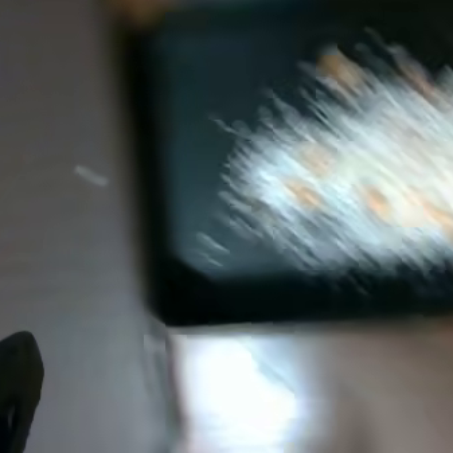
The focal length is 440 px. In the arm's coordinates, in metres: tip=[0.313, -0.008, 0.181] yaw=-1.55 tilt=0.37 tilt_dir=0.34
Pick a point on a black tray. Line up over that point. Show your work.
Black tray: at (222, 51)
Spot straight below the gripper: (283, 239)
Gap right in the image ≈ -0.040 m
Gap up in the image ≈ 0.118 m
Image right, in the arm's axes = (cos(yaw), sin(yaw)) = (cos(-1.55), sin(-1.55)) = (0.021, -1.000)
Image up, in the arm's axes = (-sin(yaw), cos(yaw)) = (1.000, 0.021)
Move = gap right × image right + gap up × image up = -0.040 × (0.021, -1.000) + 0.118 × (1.000, 0.021) = (0.117, 0.042) m
New position = tip + move = (0.313, -0.008) + (0.117, 0.042) = (0.430, 0.034) m
Length of the move = √(0.117² + 0.042²) = 0.124 m
Lined up before the move (within 0.02 m)? 0.124 ≥ 0.02, so no
